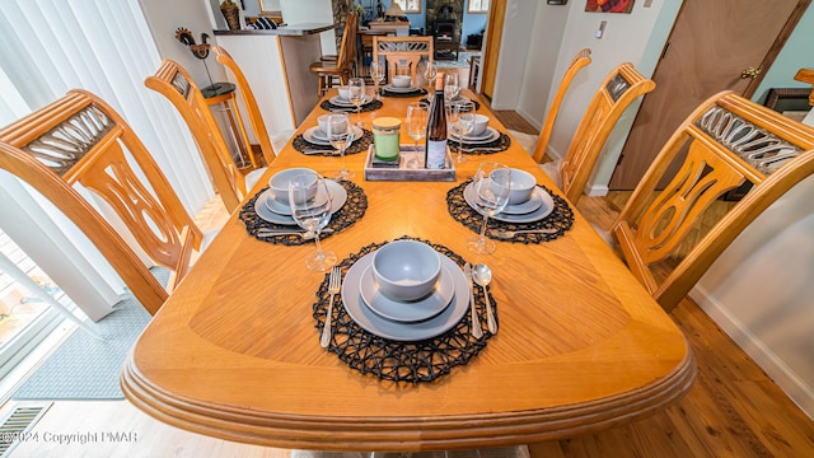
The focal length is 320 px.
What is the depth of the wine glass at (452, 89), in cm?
169.3
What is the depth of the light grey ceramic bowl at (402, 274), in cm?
63.5
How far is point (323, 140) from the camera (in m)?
1.285
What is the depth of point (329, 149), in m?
1.238
